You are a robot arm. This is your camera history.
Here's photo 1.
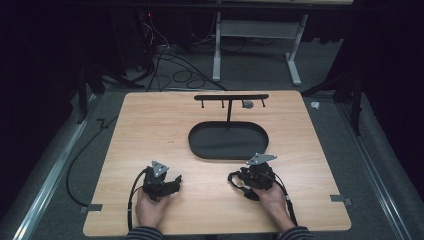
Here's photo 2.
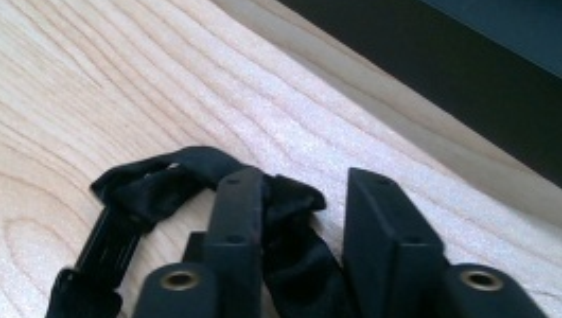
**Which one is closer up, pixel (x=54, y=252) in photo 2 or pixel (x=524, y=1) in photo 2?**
pixel (x=54, y=252) in photo 2

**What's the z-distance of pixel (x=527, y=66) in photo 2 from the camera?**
10.0 centimetres or so.

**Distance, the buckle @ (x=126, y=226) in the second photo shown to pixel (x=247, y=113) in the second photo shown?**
The distance is about 5.1 centimetres.

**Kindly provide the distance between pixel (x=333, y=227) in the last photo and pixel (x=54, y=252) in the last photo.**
That's roughly 7.1 centimetres.

